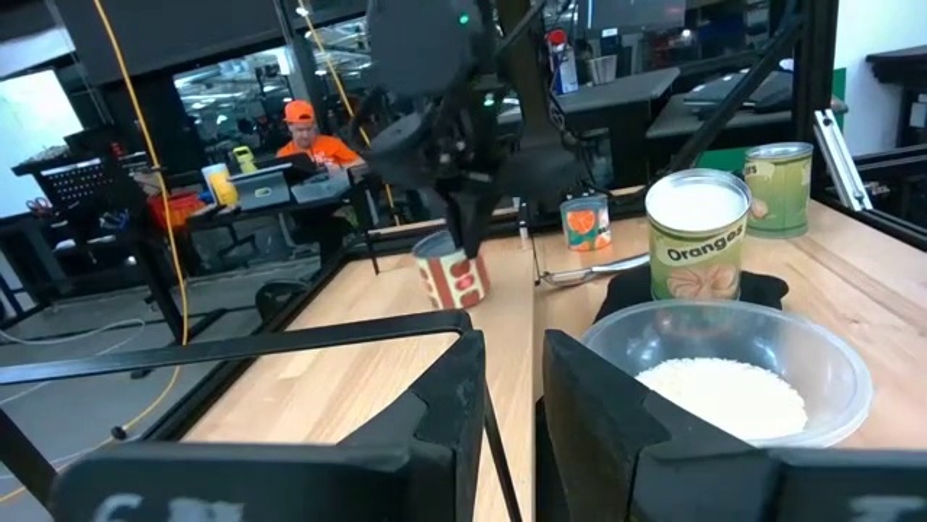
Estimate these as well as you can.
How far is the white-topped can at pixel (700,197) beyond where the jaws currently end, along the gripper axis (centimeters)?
~23.1 cm
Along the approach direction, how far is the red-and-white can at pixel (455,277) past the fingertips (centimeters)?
~32.6 cm
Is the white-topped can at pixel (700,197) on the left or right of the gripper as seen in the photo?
Right
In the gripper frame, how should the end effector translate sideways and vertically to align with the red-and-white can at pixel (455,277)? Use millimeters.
Left: 23 mm; down: 110 mm
